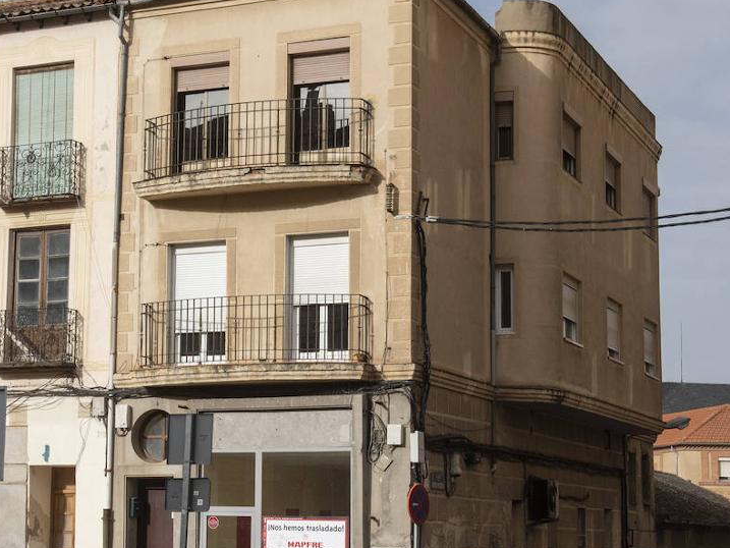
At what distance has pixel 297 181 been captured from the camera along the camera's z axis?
22636 mm

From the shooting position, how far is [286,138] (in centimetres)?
2316

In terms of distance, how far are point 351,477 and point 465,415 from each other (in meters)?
2.76

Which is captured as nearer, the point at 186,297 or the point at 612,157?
the point at 186,297

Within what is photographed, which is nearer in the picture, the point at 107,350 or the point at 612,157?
the point at 107,350

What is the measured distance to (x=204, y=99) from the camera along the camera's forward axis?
24.2 metres

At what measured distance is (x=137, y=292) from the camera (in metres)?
24.0

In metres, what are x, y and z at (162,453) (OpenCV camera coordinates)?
(-3.08, 2.73, 23.71)

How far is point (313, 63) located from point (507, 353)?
19.2ft

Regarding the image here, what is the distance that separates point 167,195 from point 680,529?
19581 millimetres

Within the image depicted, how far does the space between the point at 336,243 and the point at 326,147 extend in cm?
143

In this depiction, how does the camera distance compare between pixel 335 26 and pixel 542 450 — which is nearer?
pixel 335 26

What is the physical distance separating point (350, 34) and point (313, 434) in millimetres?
5903

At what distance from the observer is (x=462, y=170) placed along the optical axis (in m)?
25.0

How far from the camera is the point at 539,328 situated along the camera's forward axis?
25.7 m

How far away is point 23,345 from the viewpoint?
24.5 m

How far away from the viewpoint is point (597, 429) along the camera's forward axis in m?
31.0

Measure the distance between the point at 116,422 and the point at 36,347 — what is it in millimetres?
1933

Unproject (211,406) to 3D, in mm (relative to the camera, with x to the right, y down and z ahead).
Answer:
(-2279, 1971, 23218)

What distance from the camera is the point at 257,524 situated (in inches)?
897

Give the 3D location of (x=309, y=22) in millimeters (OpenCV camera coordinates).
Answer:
(-837, -3740, 23538)
